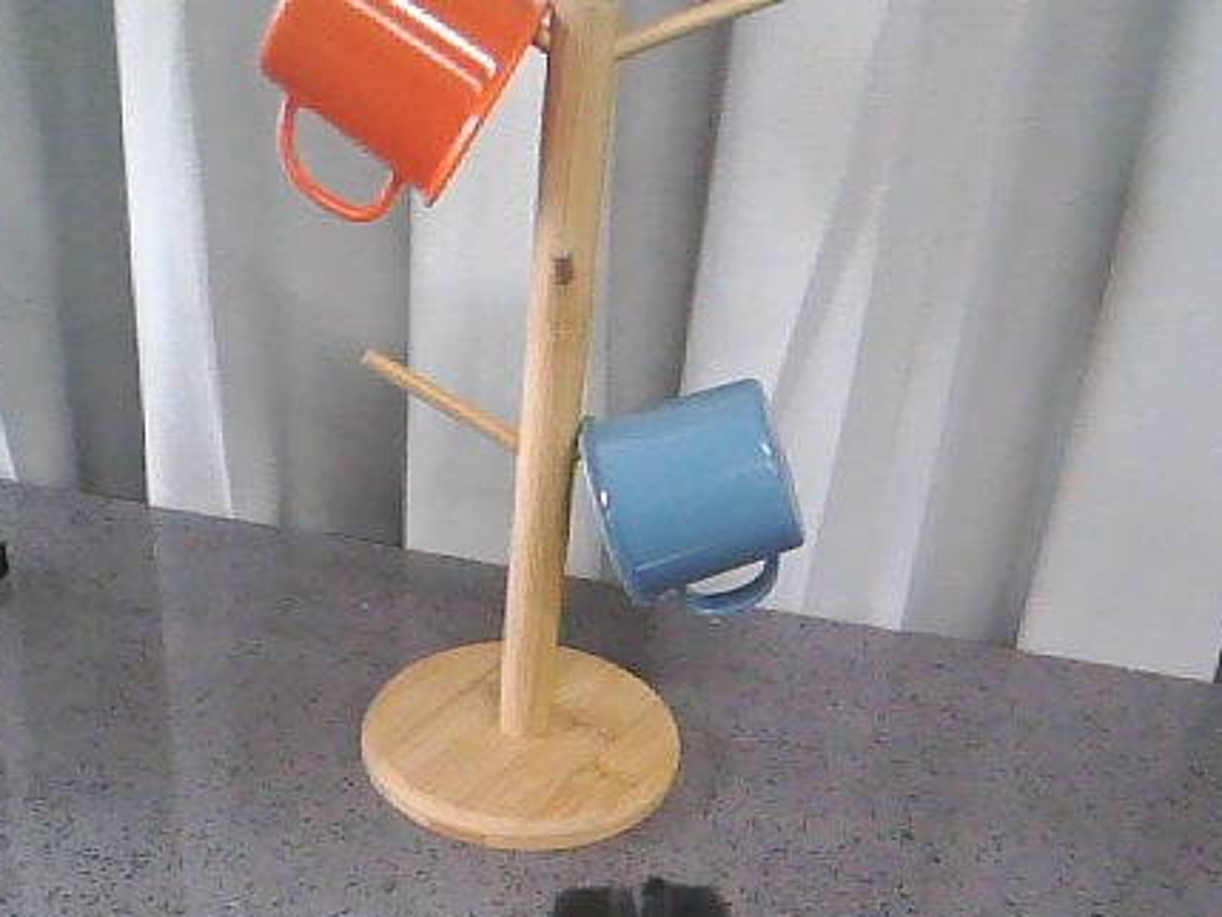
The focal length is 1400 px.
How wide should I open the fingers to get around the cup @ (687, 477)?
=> 0.067m
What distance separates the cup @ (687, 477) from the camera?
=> 0.492m
